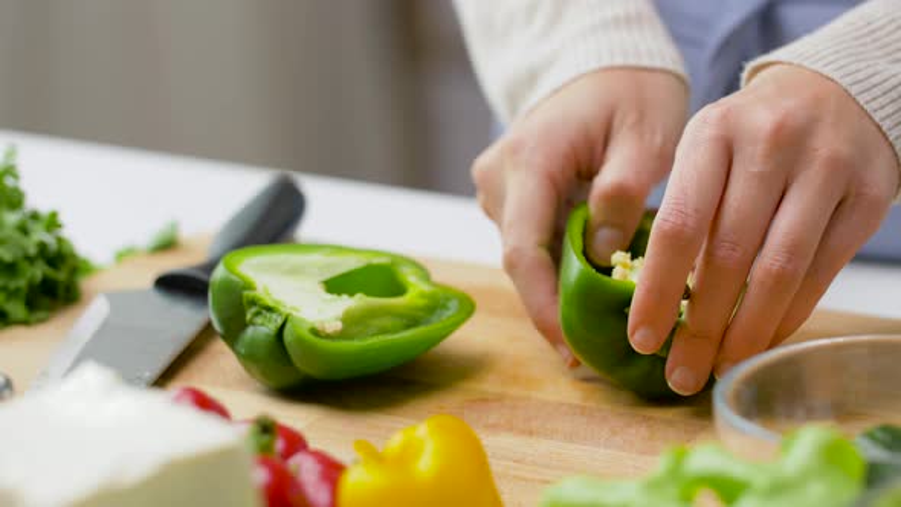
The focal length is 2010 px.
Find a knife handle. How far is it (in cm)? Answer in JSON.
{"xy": [243, 232], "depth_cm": 87.0}
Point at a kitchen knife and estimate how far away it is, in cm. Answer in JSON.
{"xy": [170, 300], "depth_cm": 83.2}
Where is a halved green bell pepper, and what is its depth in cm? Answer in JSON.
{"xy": [329, 312], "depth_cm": 75.5}
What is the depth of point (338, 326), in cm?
74.4
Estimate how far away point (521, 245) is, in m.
0.79
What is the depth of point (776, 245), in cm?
69.6
